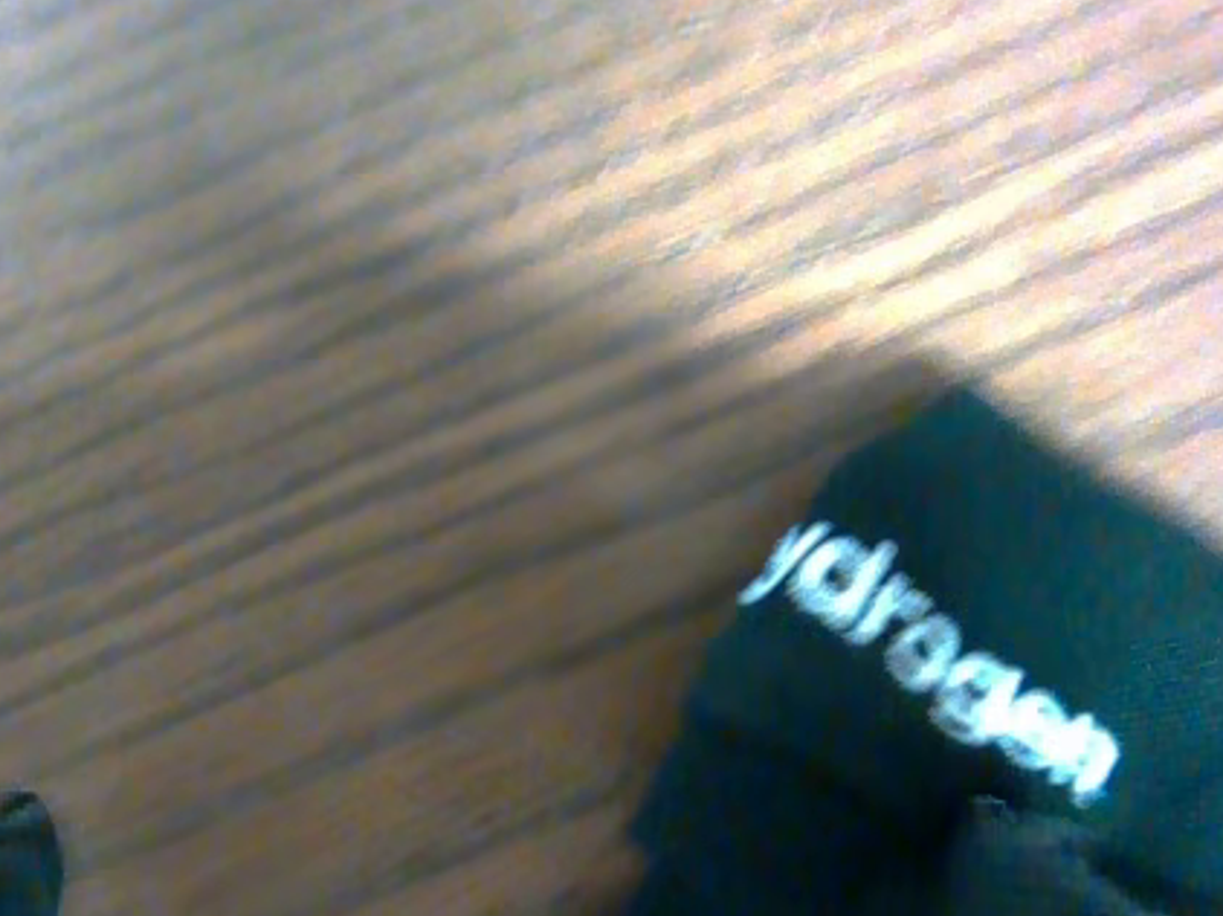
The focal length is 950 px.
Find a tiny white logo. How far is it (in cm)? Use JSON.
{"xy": [989, 714], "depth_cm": 9.7}
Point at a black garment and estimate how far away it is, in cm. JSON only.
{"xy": [1215, 740], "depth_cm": 10.1}
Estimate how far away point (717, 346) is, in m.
0.11
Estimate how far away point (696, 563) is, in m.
0.11
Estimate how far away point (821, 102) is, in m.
0.12
